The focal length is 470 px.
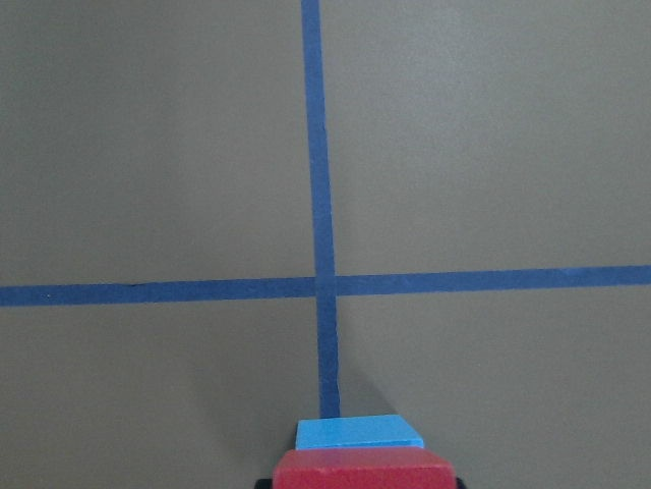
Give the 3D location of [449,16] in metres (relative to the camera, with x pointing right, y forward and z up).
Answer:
(0.069, 0.262, 0.127)

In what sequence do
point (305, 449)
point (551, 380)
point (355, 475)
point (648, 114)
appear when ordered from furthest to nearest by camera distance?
point (648, 114)
point (551, 380)
point (305, 449)
point (355, 475)

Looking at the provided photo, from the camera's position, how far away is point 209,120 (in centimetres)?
24.9

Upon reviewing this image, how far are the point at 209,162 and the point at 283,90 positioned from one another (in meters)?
0.056

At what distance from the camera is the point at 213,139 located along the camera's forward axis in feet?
0.814

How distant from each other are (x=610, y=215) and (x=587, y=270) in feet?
0.107

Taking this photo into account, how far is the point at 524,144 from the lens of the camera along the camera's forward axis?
25.2 cm

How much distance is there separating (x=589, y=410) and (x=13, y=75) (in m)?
0.344

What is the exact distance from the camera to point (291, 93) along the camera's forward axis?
0.829ft

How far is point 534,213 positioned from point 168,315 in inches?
7.66

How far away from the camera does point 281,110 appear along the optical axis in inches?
9.89

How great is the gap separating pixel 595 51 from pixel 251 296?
23.1 cm

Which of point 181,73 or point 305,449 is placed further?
point 181,73

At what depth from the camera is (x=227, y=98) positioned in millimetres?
252

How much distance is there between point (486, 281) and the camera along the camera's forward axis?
9.48 inches

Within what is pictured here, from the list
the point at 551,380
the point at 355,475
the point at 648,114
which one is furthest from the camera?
the point at 648,114

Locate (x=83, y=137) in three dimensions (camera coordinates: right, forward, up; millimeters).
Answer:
(-126, 247, 57)

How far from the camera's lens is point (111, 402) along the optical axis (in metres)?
0.228

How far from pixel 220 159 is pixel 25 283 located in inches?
4.52

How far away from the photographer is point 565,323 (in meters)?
0.239

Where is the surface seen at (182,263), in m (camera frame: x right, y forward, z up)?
(-0.072, 0.238, -0.008)

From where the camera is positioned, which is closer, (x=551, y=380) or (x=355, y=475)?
(x=355, y=475)

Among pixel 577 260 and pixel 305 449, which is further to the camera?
pixel 577 260
